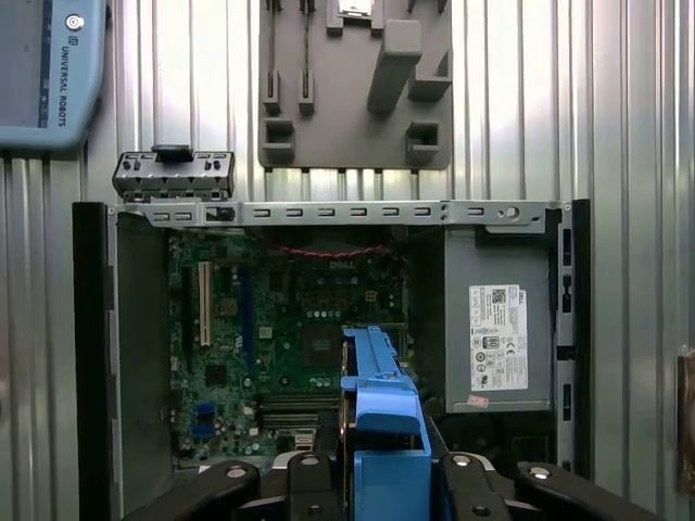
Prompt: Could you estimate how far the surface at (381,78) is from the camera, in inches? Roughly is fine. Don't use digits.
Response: fifteen inches

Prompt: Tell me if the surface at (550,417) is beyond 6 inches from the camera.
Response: yes

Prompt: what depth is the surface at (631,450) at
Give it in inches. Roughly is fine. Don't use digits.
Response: nineteen inches

